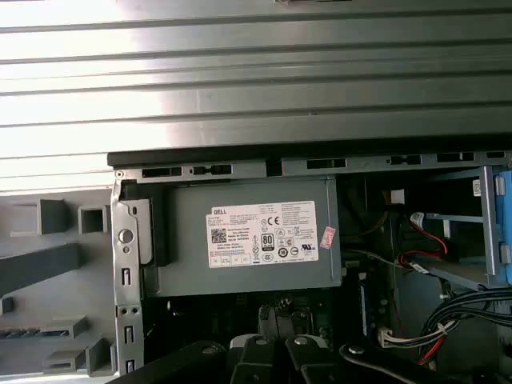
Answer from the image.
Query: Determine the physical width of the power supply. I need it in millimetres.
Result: 78 millimetres
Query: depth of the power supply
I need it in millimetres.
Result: 223 millimetres
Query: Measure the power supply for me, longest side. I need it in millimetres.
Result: 125 millimetres
